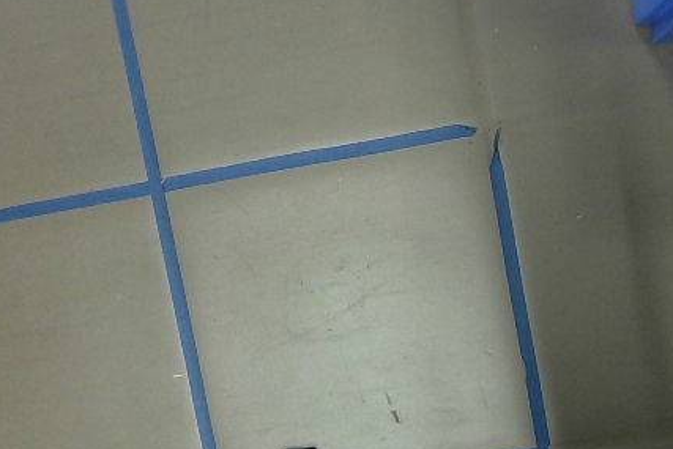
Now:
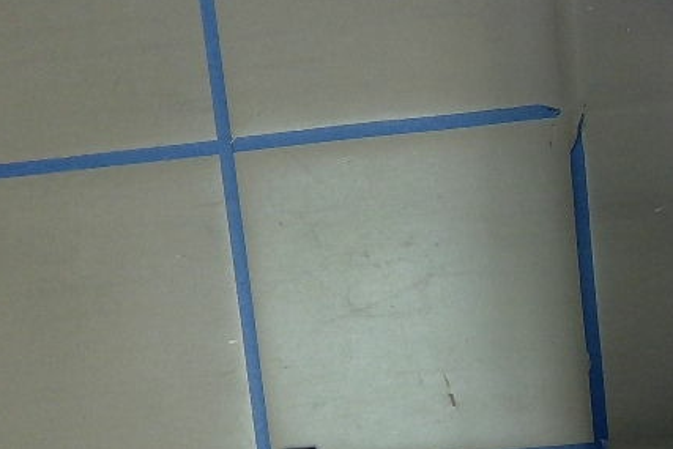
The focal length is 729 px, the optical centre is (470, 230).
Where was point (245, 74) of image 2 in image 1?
[171, 116]
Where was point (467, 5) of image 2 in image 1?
[379, 35]
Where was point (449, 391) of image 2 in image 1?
[392, 408]
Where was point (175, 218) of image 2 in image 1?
[113, 260]
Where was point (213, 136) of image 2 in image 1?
[144, 177]
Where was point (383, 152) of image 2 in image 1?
[310, 181]
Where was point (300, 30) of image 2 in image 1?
[221, 70]
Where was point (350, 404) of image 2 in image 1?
[296, 428]
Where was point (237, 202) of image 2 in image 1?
[172, 240]
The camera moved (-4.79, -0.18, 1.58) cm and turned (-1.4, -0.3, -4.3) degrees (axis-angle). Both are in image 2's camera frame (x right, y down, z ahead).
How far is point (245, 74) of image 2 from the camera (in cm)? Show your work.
In image 1: (171, 116)
Lens distortion: small
Without the rotation = (171, 116) rotated by (1.4, 0.3, 4.3) degrees = (184, 76)
Disparity in x = 184 - 245 = -61 px
Pixels from centre = 184 - 470 = -286 px
Depth = (focal length * move right - pixels from centre * move ahead) / disparity = (729 * (-4.79) - (-286) * 1.58) / (-61) = (-3491.91 - (-451.88)) / (-61) = -3040.03 / (-61) = 49.8 cm
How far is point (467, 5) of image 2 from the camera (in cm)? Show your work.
In image 1: (379, 35)
Lens distortion: small
Without the rotation = (379, 35) rotated by (1.4, 0.3, 4.3) degrees = (398, 10)
Disparity in x = 398 - 467 = -69 px
Pixels from centre = 398 - 470 = -72 px
Depth = (focal length * move right - pixels from centre * move ahead) / disparity = (729 * (-4.79) - (-72) * 1.58) / (-69) = (-3491.91 - (-113.76)) / (-69) = -3378.15 / (-69) = 49.0 cm
